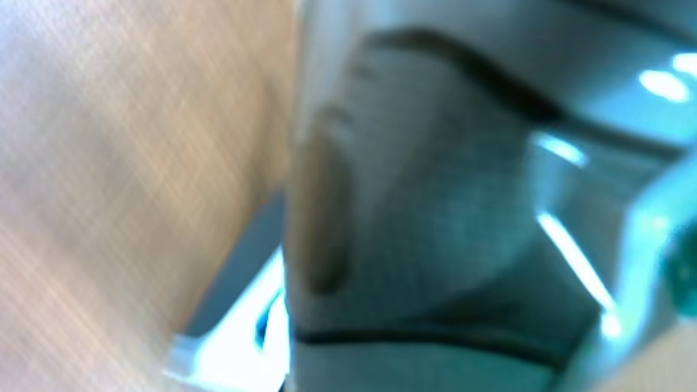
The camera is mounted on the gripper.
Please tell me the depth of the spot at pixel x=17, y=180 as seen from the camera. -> 7.6 inches.
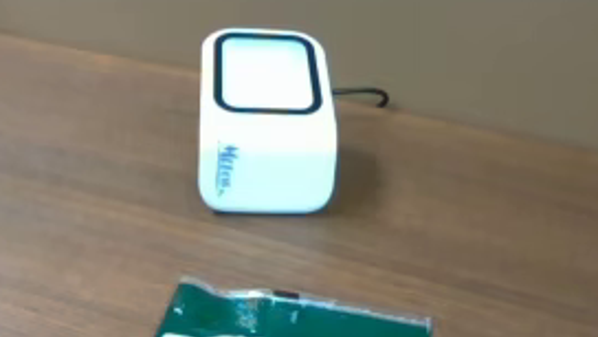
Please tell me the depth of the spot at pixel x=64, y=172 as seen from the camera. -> 19.6 inches.
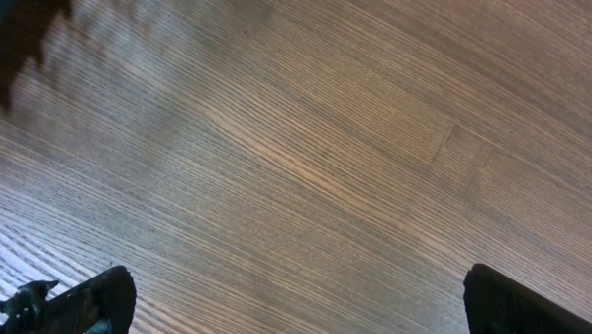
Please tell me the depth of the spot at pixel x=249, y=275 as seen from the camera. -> 8.9 inches.
